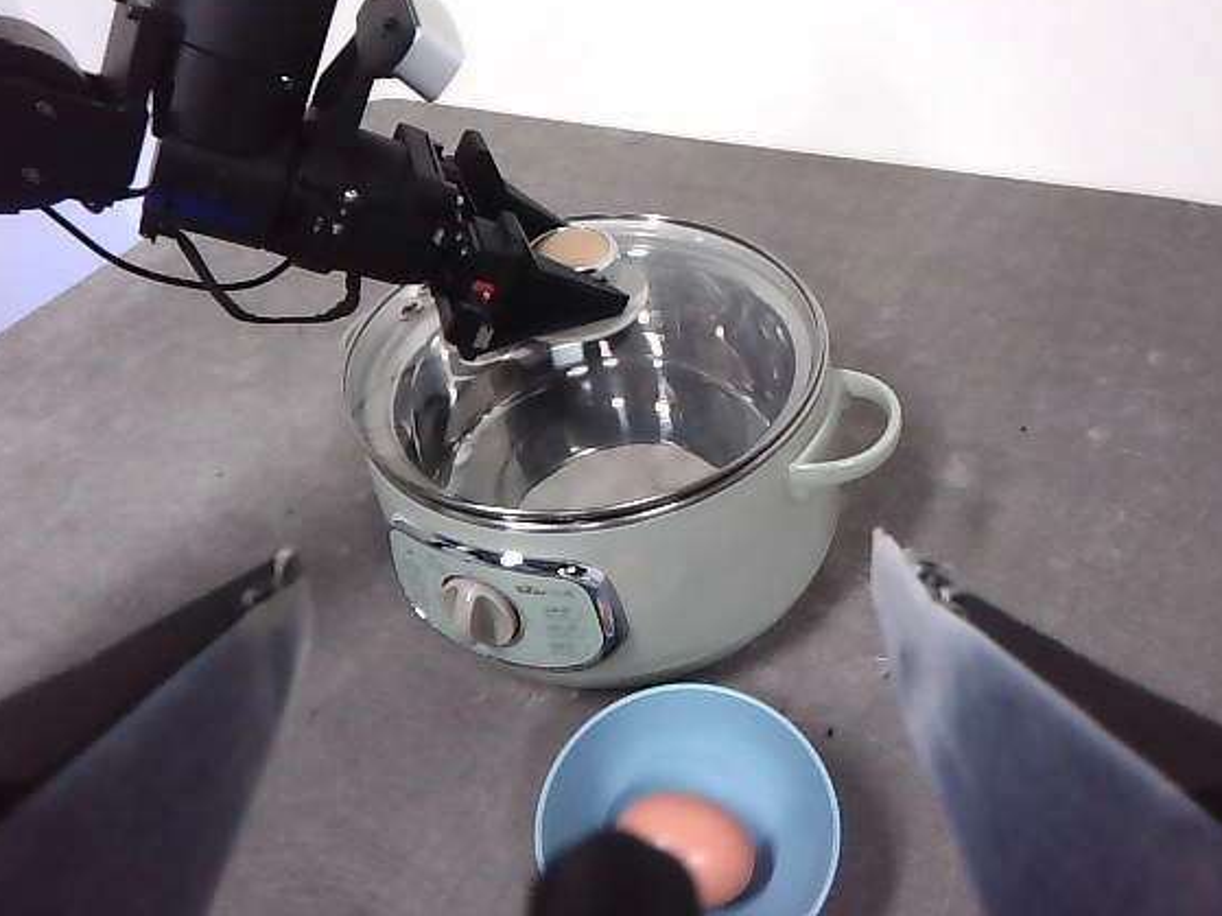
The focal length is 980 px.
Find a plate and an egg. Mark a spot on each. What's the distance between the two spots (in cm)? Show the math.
Plate: pixel (604, 777), depth ≈ 43.0 cm
Egg: pixel (687, 844), depth ≈ 39.6 cm
Offset across the image ≈ 3.6 cm
Depth offset = 43.0 − 39.6 = 3.4 cm
Total distance = √(offset across the image² + depth offset²) = √(3.6² + 3.4²) = 5.0 cm
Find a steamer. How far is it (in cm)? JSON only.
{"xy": [691, 547], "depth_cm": 41.4}
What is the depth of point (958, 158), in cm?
80.9
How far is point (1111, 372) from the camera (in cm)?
60.9
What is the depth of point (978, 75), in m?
0.761
